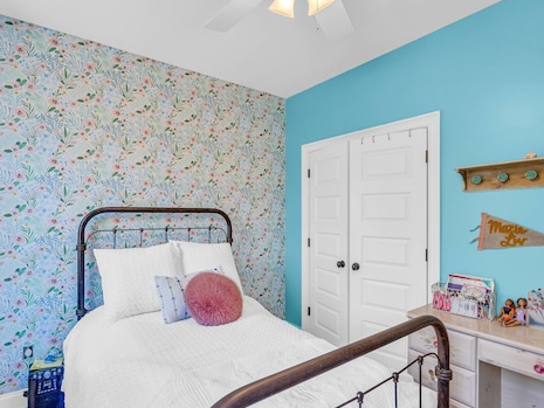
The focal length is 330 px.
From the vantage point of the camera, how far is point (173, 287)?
2.13 meters

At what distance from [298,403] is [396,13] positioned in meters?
2.32

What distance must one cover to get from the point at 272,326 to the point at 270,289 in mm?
1542

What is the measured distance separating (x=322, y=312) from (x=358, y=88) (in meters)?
2.11

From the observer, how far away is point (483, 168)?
2210mm

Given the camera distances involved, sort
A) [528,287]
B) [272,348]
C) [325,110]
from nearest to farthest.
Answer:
[272,348] < [528,287] < [325,110]

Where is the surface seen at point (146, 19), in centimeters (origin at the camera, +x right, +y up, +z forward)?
(-85, 123, 222)

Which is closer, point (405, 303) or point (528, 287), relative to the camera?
point (528, 287)

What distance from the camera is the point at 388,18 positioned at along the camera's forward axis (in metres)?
2.29

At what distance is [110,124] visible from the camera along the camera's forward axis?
8.35ft

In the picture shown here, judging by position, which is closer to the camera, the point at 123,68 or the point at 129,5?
the point at 129,5

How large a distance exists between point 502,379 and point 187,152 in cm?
283

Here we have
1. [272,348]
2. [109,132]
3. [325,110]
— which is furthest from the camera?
[325,110]

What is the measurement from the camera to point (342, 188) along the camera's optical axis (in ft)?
10.1

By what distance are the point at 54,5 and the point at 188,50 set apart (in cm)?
93

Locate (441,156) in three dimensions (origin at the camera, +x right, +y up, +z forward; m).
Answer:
(1.19, 0.33, 2.44)

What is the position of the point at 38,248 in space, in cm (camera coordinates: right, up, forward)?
(-163, -31, 220)

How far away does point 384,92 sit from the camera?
279 cm

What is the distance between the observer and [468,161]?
2.31 meters

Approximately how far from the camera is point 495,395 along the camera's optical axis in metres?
2.06

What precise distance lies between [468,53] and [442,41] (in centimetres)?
21

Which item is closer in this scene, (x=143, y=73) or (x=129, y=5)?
(x=129, y=5)

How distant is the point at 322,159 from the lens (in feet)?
10.8
